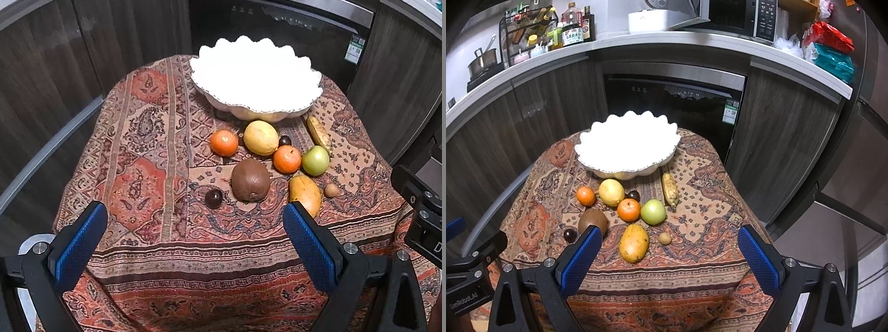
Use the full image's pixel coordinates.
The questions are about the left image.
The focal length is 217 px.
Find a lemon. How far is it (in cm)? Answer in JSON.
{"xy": [261, 138], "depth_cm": 33.2}
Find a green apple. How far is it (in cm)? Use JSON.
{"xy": [315, 160], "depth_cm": 30.7}
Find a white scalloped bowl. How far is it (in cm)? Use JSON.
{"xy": [303, 78], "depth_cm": 44.3}
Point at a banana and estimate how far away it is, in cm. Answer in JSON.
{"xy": [319, 133], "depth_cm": 35.7}
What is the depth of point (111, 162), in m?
0.36
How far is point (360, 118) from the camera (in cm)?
58.5
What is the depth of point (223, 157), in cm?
36.5
